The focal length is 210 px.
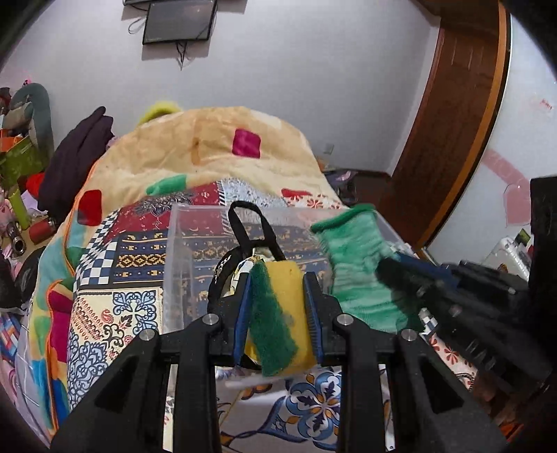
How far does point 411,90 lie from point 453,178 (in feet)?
3.053

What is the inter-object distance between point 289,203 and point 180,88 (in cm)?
113.6

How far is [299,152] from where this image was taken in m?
0.678

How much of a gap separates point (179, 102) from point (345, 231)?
1372 millimetres

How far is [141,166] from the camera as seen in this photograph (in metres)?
0.478

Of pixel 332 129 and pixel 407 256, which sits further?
pixel 332 129

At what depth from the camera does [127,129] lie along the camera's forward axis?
1036 mm

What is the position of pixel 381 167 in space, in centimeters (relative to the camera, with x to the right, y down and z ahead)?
(109.9, -61.8, 204.5)

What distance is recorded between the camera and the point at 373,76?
130.7 cm

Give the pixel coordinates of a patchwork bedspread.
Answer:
(115, 278)

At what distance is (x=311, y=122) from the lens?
4.853ft

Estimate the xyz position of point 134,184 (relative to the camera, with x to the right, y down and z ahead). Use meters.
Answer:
(-0.346, -0.097, 0.423)

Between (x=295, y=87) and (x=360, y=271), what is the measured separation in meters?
1.474

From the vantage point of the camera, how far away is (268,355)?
0.100 metres

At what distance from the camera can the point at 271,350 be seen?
0.100 m

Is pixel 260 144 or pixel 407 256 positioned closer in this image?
pixel 407 256

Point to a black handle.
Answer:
[251, 229]

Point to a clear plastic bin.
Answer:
(181, 244)

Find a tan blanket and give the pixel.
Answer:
[208, 139]

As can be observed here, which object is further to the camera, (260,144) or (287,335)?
(260,144)

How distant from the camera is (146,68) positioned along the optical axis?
0.829 metres

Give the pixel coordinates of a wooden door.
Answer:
(452,122)
